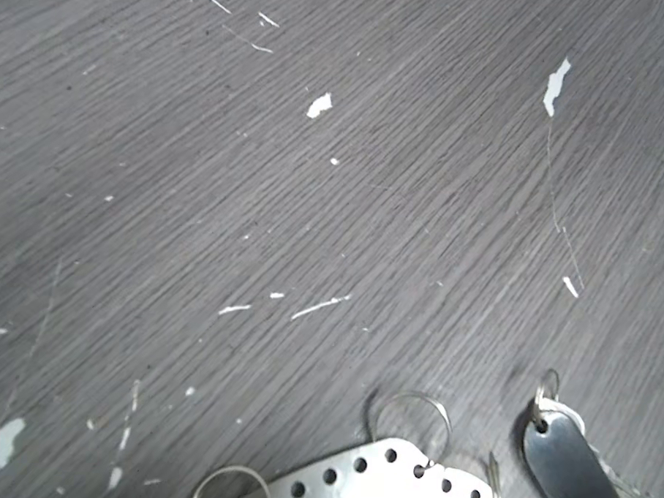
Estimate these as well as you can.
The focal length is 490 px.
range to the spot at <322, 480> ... 13.9 centimetres
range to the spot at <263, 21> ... 19.4 centimetres
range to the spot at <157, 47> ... 18.0 centimetres
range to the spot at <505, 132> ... 20.1 centimetres
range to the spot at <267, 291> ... 15.7 centimetres
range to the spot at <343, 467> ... 14.1 centimetres
